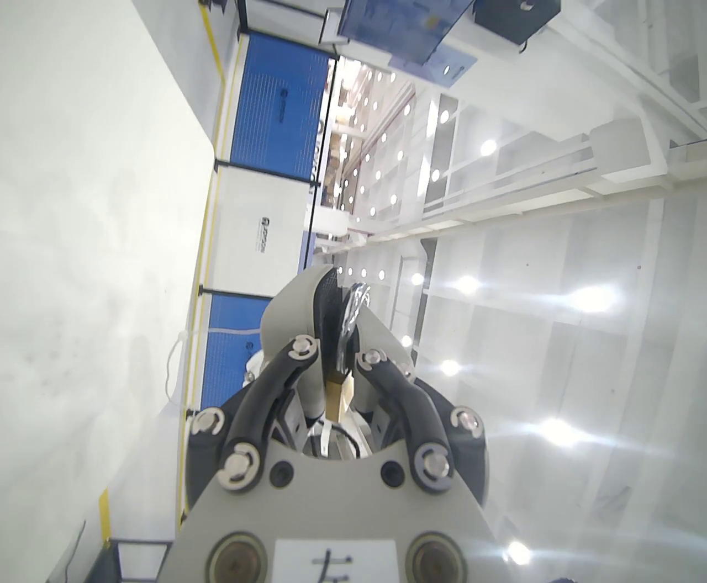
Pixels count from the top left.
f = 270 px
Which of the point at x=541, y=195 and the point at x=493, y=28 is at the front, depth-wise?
the point at x=493, y=28
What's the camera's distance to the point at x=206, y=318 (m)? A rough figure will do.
3.1 m
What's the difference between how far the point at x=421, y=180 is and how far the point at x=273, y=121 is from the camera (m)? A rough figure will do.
3.4 m
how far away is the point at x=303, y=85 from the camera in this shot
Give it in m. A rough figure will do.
2.9 m
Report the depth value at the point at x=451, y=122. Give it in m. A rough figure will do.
5.9 m
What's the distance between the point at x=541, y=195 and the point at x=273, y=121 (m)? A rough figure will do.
4.4 m
